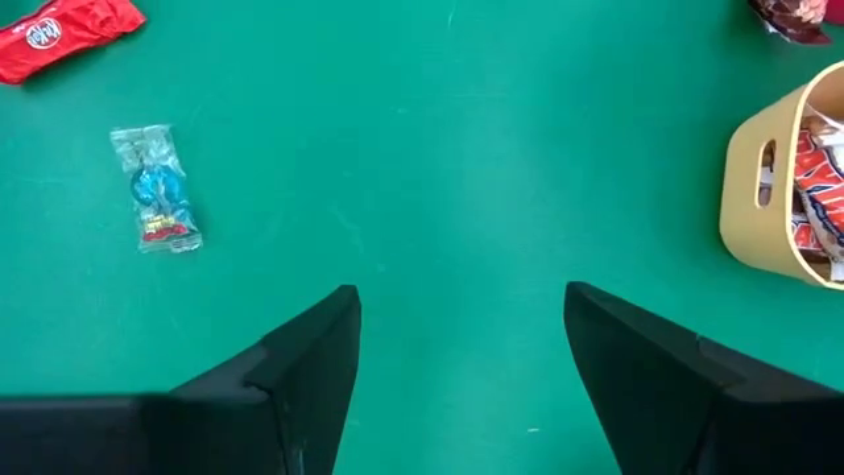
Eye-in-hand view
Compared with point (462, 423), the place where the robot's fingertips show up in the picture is higher.
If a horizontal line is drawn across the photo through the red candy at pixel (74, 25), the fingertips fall below it.
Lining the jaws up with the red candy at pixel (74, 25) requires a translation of 0.204 m left and 0.083 m up.
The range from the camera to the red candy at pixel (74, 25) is 0.237 m.
